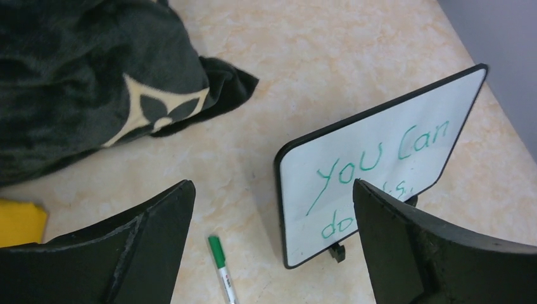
the whiteboard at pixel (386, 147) distance (gripper tips) - 20.7cm
the green cap distance (gripper tips) - 24.7cm
